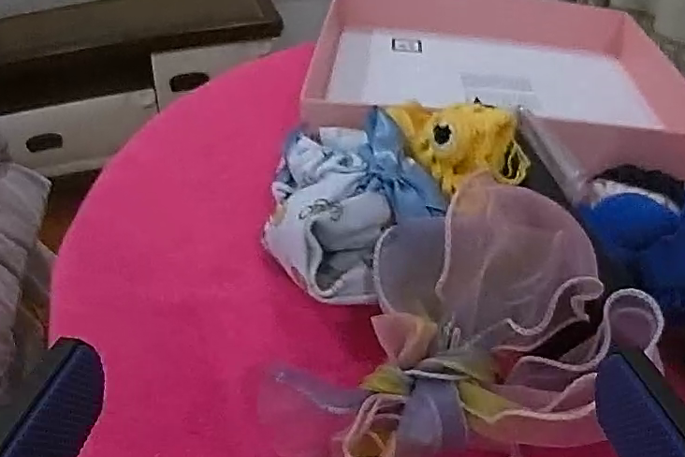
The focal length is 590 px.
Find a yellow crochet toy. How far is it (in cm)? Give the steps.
Position in the image: (459, 140)
Edges: (410, 154), (515, 131)
Size in the image = sqrt((515 - 410)^2 + (154 - 131)^2) = 107 px
True size ≈ 5.2 cm
Depth = focal length * true size / size in the image = 590 * 5.2 / 107 = 28.7 cm
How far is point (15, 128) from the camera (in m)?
1.268
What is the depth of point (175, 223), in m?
0.338
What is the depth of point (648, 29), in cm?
146.3
